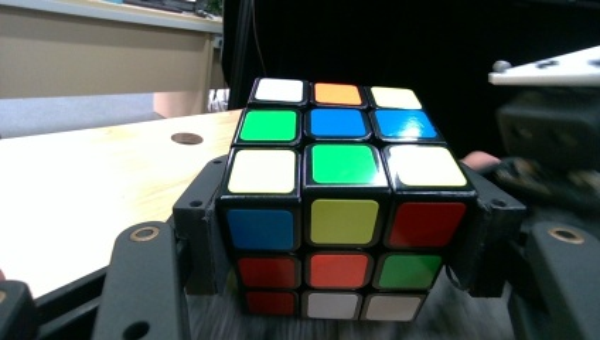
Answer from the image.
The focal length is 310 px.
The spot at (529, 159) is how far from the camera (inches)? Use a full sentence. The camera sees the spot at (529, 159) at a depth of 6.5 inches.
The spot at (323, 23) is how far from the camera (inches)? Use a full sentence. The camera sees the spot at (323, 23) at a depth of 47.1 inches.
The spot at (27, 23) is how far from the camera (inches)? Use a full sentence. The camera sees the spot at (27, 23) at a depth of 46.0 inches.
